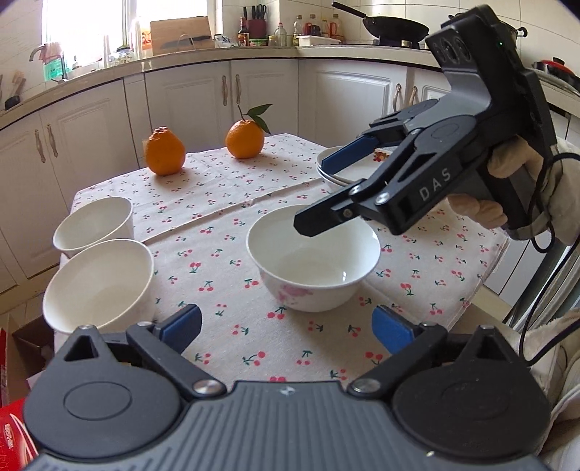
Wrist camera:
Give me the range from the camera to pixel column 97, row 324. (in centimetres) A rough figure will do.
Estimated at 20 centimetres.

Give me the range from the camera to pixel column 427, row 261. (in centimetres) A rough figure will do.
Estimated at 28 centimetres.

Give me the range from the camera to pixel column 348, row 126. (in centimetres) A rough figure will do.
Estimated at 111 centimetres.

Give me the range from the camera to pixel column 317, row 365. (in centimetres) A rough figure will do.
Estimated at 19 centimetres.

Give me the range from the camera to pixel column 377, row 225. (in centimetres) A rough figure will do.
Estimated at 34 centimetres.

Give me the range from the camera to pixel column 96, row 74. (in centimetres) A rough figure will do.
Estimated at 66 centimetres.

